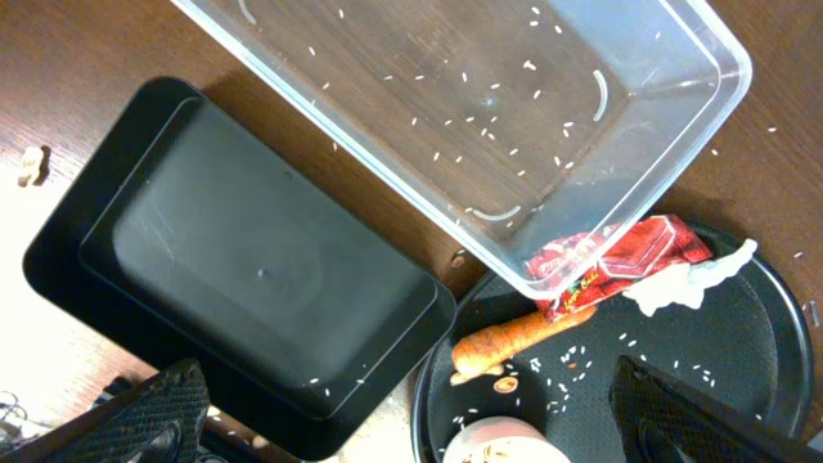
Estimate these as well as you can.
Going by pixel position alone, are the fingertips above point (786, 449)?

Yes.

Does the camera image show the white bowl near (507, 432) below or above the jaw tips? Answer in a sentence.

The white bowl near (507, 432) appears below the jaw tips in the camera image.

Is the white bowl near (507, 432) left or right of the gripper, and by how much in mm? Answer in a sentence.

It's 81 mm to the right.

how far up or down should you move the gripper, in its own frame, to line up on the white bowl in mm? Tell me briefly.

About 233 mm down.

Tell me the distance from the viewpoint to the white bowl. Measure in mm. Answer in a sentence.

It's roughly 350 mm from the lens.

